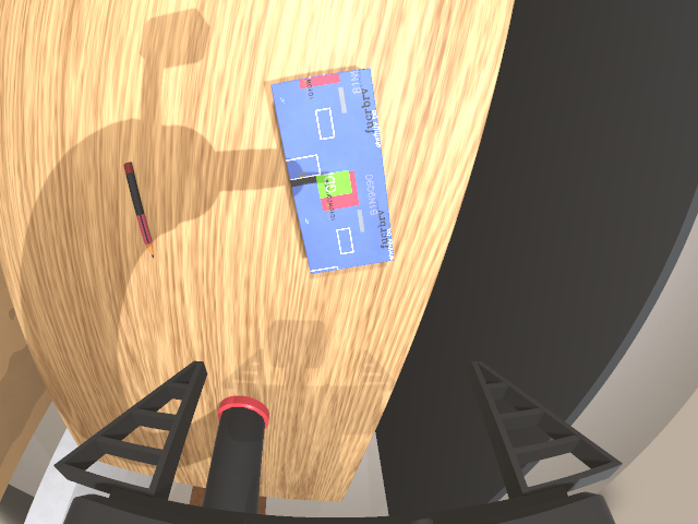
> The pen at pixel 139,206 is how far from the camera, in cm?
36.9cm
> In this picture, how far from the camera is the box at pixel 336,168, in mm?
333mm
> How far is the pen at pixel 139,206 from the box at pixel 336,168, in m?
0.243m
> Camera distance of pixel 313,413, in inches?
22.5in
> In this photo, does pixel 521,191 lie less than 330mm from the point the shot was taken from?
No
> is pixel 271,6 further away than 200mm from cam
Yes
